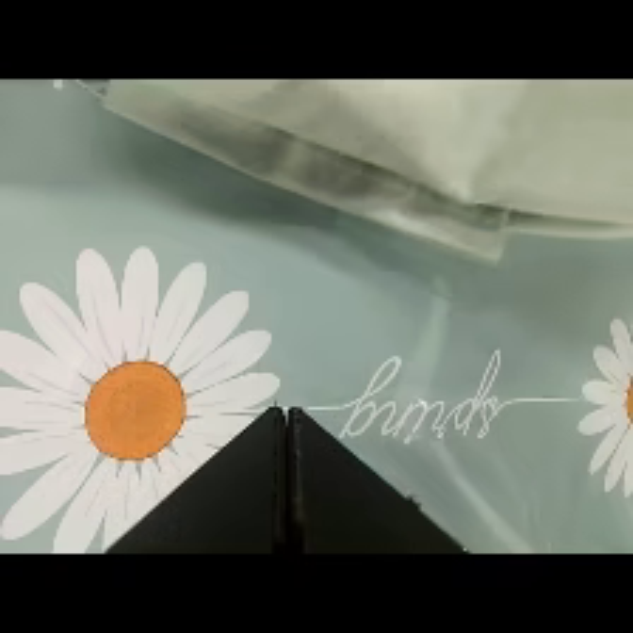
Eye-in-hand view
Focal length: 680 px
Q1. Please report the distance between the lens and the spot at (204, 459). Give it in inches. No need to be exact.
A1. 11 inches.

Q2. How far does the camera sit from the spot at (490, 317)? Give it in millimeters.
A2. 337 millimeters.

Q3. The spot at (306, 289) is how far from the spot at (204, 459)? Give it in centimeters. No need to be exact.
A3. 8 centimeters.

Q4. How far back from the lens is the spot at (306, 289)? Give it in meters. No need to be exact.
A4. 0.28 meters.

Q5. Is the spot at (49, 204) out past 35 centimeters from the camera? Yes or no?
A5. No.

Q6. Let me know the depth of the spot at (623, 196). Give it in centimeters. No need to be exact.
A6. 37 centimeters.

